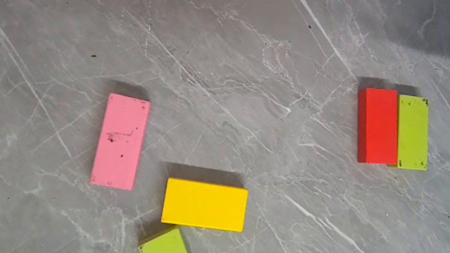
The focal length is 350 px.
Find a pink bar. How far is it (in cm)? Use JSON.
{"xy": [120, 146], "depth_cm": 24.9}
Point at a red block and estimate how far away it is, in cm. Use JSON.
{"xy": [376, 102], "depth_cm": 30.3}
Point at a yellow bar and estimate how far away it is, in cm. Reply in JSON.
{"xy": [204, 205], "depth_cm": 26.1}
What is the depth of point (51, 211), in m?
0.25
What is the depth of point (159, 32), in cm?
27.7
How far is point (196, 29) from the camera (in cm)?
28.4
